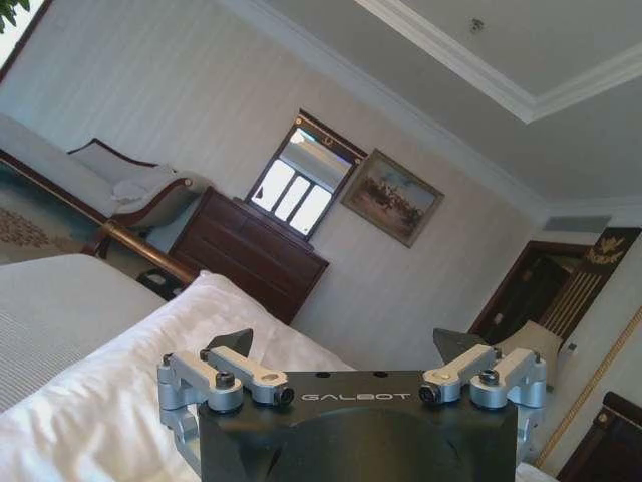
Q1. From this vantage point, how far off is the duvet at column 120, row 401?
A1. 0.67 meters

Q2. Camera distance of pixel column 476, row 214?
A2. 3.74 meters

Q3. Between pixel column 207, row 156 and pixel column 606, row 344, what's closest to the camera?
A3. pixel column 606, row 344

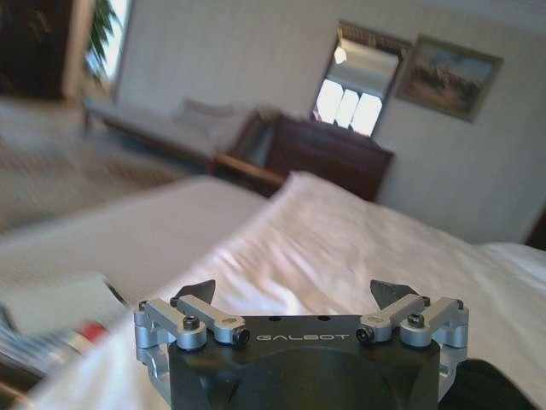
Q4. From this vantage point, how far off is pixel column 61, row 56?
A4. 4.09 meters

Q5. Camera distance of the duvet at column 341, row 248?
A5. 0.87 meters

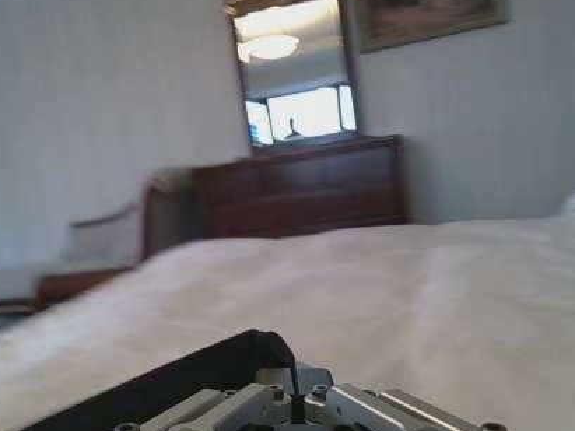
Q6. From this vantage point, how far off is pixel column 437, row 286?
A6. 0.68 meters

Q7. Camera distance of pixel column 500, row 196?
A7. 3.12 meters

